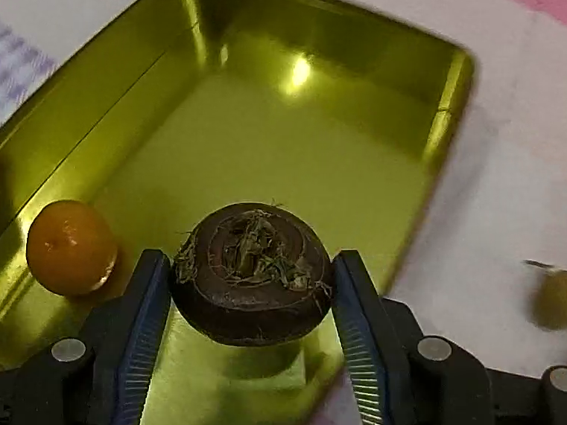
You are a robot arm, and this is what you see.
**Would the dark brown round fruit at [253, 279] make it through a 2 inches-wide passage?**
Yes

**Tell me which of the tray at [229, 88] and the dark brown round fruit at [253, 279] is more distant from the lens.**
The tray

